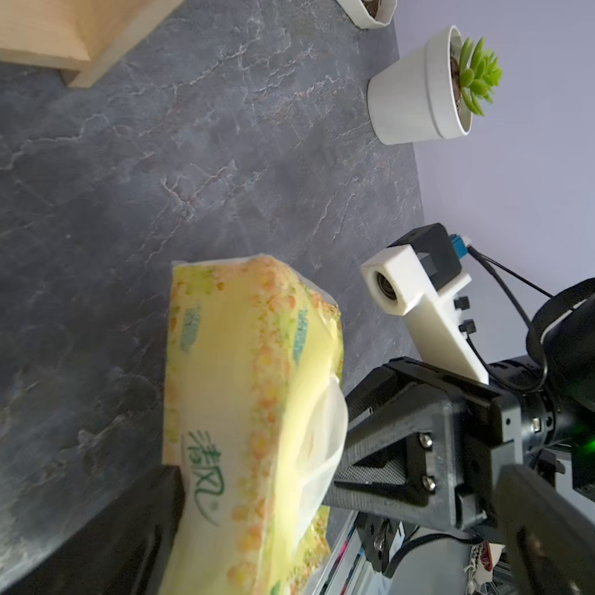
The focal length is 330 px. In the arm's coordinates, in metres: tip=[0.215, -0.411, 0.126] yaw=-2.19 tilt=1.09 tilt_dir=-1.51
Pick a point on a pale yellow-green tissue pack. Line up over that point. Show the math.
Pale yellow-green tissue pack: pixel (254, 401)
Spot straight below the gripper: (140, 427)
Offset right in the picture ≈ -0.027 m (as if seen from straight overhead; perspective puts the point's pixel right of the landing spot)
Offset up in the picture ≈ 0.024 m
Picture right, in the arm's axes = (cos(yaw), sin(yaw)) = (cos(-2.19), sin(-2.19)) = (-0.580, -0.814)
Picture up, in the arm's axes = (-sin(yaw), cos(yaw)) = (0.814, -0.580)
Move = offset right × picture right + offset up × picture up = -0.027 × (-0.580, -0.814) + 0.024 × (0.814, -0.580) = (0.035, 0.008) m
New position = tip + move = (0.215, -0.411) + (0.035, 0.008) = (0.250, -0.403) m
Length of the move = √(0.035² + 0.008²) = 0.036 m
Lined up before the move (within 0.02 m)? 0.036 ≥ 0.02, so no
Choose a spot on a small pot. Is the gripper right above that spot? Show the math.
Small pot: pixel (413, 112)
Spot straight below the gripper: (140, 427)
Offset right in the picture ≈ 0.210 m
Offset up in the picture ≈ 0.241 m
Picture right, in the arm's axes = (cos(yaw), sin(yaw)) = (cos(-2.19), sin(-2.19)) = (-0.580, -0.814)
Picture up, in the arm's axes = (-sin(yaw), cos(yaw)) = (0.814, -0.580)
Move = offset right × picture right + offset up × picture up = 0.210 × (-0.580, -0.814) + 0.241 × (0.814, -0.580) = (0.074, -0.311) m
New position = tip + move = (0.215, -0.411) + (0.074, -0.311) = (0.289, -0.722) m
Length of the move = √(0.074² + (-0.311)²) = 0.320 m
Lined up (within 0.02 m)? 0.320 ≥ 0.02, so no
